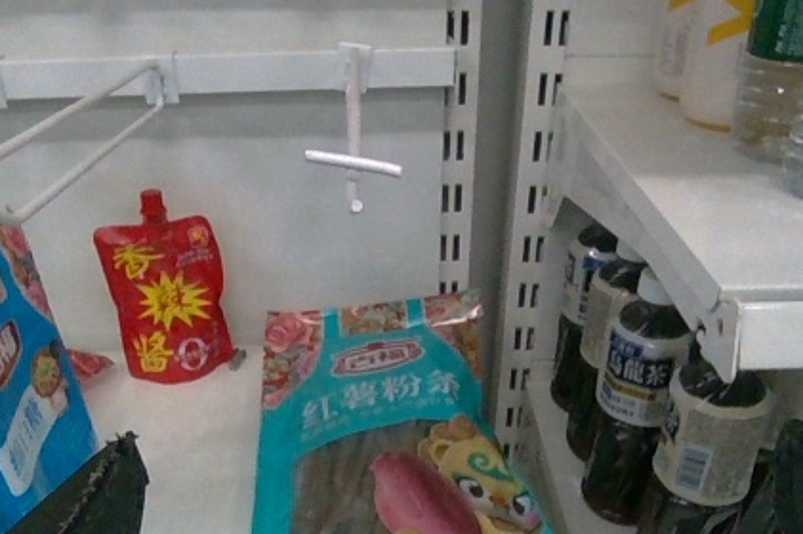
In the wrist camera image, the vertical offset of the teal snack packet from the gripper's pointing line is 290 millimeters down.
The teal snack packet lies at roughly 484 millimeters from the camera.
